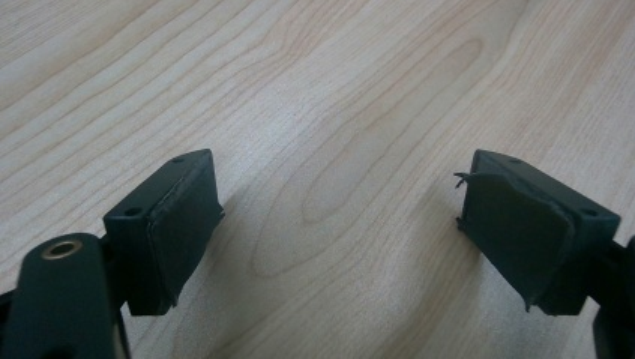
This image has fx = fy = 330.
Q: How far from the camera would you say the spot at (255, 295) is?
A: 9.3 cm.
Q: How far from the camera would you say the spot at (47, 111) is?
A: 11.8 cm.
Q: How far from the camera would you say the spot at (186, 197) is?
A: 7.4 cm.
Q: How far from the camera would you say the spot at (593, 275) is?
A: 6.2 cm.
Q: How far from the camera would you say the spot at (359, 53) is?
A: 12.9 cm.
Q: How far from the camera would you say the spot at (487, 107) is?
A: 12.0 cm.
